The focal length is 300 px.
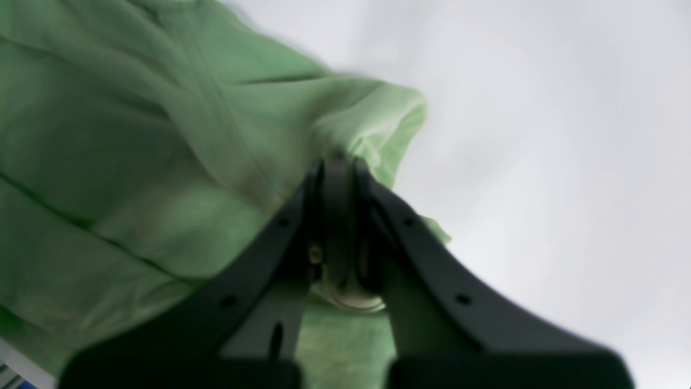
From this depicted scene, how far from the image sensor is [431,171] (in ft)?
0.736

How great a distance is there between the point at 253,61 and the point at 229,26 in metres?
0.024

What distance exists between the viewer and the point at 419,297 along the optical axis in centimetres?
6.7

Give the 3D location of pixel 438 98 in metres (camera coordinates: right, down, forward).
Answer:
(0.069, -0.072, 0.222)

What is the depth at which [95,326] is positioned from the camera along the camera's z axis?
0.151 metres

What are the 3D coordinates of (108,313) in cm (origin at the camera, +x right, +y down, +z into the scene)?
(-12.3, 6.1, 15.1)

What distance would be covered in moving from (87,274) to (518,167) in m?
0.294

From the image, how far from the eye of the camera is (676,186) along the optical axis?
0.262m

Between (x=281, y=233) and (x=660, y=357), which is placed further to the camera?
(x=660, y=357)

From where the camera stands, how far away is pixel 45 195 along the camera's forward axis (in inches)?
6.18

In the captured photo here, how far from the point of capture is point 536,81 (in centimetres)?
23.3

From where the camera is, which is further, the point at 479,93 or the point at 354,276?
the point at 479,93

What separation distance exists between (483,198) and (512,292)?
0.084 m

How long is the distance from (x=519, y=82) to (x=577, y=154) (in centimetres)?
8.0

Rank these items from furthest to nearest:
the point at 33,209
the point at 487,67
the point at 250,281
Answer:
the point at 487,67
the point at 33,209
the point at 250,281

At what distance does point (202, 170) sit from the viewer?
0.160 metres

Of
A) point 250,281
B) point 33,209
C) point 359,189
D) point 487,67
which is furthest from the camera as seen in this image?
point 487,67

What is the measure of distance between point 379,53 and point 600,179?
0.214m

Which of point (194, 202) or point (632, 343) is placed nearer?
point (194, 202)

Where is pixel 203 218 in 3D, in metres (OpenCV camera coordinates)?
(-0.077, 0.012, 0.160)

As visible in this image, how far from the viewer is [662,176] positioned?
259 millimetres

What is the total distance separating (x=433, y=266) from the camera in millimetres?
68

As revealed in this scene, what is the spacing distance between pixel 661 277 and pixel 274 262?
0.372 metres
